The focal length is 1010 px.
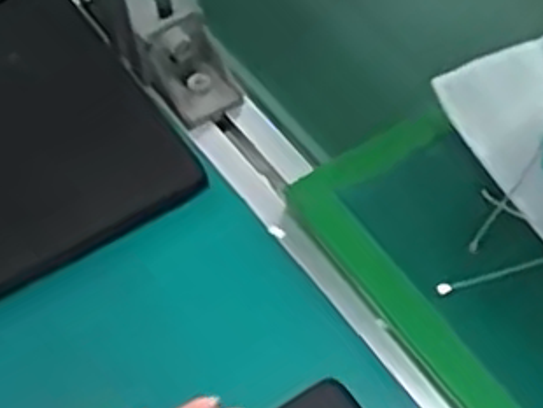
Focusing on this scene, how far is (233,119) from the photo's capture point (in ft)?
1.769

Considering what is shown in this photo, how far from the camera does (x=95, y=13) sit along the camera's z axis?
567mm

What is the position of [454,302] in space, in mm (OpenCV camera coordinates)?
(82, 44, 444)

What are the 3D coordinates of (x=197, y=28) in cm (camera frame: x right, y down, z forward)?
(-3.7, -8.8, 52.8)

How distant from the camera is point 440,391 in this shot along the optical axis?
1.452 feet

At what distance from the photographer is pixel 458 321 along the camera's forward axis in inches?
17.24

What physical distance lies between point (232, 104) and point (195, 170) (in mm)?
61

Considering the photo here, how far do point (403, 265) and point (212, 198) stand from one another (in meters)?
0.102

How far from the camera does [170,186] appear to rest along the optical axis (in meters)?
0.490

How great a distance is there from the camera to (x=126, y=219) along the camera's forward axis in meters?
0.490

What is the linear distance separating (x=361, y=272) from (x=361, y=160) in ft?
0.200

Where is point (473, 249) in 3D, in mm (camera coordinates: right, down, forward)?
(93, 21, 457)

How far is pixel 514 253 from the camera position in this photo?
1.491 ft

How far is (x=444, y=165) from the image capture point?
0.485 meters

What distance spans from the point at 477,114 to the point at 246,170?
4.90 inches

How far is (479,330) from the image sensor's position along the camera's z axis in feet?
1.418
